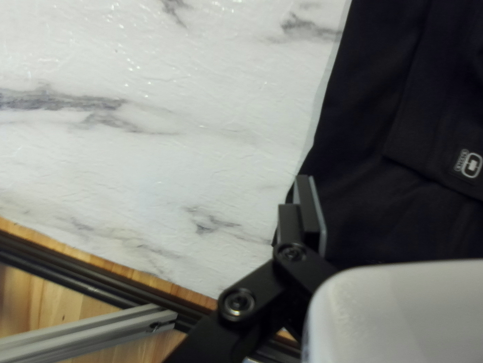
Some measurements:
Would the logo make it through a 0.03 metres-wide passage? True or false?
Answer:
True.
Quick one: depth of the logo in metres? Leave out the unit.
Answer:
0.232
